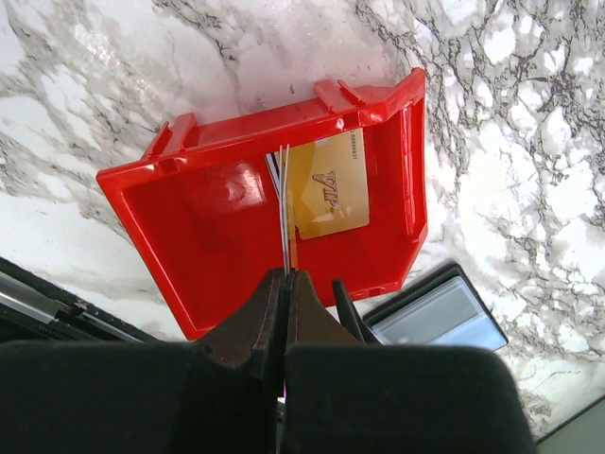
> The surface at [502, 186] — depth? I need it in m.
0.303 meters.
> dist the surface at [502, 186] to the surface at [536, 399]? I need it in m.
approx 0.365 meters
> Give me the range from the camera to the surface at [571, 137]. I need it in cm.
The surface at [571, 137] sits about 28.7 centimeters away.
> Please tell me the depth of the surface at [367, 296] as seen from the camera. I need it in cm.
About 24.6 centimeters.
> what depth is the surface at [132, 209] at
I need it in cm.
Somewhere near 18.5 centimeters.
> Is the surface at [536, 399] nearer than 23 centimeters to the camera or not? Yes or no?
No
